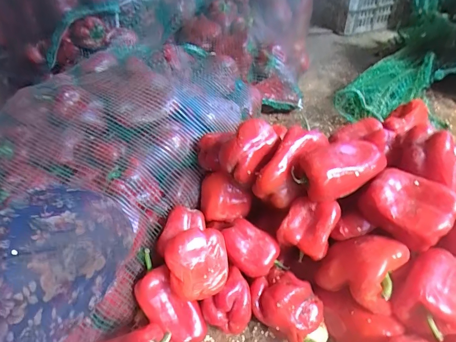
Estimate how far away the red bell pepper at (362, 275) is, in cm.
43.7
